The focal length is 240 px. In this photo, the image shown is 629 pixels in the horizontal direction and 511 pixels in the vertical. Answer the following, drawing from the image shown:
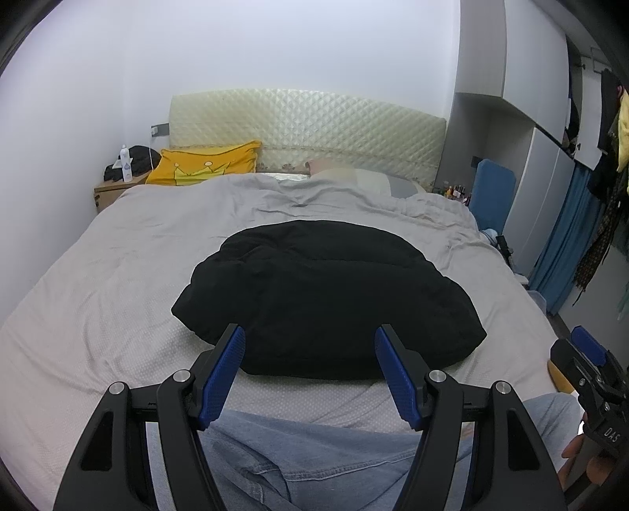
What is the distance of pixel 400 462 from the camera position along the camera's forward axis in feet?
0.788

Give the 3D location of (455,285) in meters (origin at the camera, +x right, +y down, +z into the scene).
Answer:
(0.299, 0.046, 0.432)

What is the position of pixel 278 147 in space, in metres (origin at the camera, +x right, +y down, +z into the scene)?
(-0.176, -0.668, 1.282)

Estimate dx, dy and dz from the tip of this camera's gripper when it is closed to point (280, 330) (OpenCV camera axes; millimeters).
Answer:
(-40, 59, 199)

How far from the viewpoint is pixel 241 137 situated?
1232mm

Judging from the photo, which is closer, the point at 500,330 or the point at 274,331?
the point at 274,331

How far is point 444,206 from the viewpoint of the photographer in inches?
41.02

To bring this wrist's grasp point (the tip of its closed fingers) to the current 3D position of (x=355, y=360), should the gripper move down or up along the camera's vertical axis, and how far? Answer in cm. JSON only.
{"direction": "down", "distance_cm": 10.7}

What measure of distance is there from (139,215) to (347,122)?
116.4cm

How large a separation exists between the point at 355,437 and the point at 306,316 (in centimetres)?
19.5

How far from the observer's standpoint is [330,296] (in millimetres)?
345

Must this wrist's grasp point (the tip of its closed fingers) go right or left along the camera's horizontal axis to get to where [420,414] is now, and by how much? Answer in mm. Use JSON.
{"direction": "right", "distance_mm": 37}

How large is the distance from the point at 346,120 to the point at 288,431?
142.3 centimetres

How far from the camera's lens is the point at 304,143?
1278 mm

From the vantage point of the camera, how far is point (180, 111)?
3.606 ft

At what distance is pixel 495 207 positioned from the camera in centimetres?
107.0

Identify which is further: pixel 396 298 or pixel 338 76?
pixel 338 76

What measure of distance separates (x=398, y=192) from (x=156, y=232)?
106.1 centimetres

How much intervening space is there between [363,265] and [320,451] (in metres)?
0.287

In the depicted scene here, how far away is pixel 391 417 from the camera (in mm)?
309

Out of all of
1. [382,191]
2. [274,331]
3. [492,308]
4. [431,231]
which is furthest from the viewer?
[382,191]

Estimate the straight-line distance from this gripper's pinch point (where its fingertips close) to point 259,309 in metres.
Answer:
0.223

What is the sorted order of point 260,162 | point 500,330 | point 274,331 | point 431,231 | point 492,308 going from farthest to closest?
point 260,162, point 431,231, point 492,308, point 500,330, point 274,331

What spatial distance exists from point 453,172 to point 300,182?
1174 mm

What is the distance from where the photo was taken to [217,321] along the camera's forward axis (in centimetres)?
32.3

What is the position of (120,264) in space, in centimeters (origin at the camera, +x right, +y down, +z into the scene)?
(-53.2, 0.4, 53.4)

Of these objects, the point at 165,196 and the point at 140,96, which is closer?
the point at 165,196
